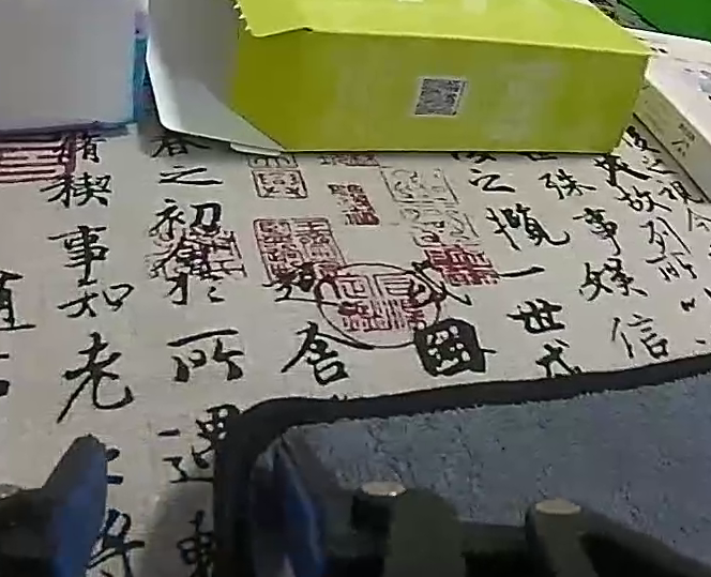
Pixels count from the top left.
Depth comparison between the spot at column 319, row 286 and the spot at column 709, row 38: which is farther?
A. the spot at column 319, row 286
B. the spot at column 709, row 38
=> B. the spot at column 709, row 38
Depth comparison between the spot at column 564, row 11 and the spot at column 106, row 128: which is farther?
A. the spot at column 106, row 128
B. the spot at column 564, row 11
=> B. the spot at column 564, row 11
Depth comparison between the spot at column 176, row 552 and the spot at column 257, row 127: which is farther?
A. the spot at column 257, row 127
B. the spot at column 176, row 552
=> A. the spot at column 257, row 127
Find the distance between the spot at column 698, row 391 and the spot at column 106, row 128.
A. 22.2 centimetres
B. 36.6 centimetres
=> A. 22.2 centimetres
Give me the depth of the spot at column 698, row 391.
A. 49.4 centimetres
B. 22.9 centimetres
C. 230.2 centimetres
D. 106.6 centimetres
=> B. 22.9 centimetres
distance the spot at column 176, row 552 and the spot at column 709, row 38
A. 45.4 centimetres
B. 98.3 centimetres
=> A. 45.4 centimetres
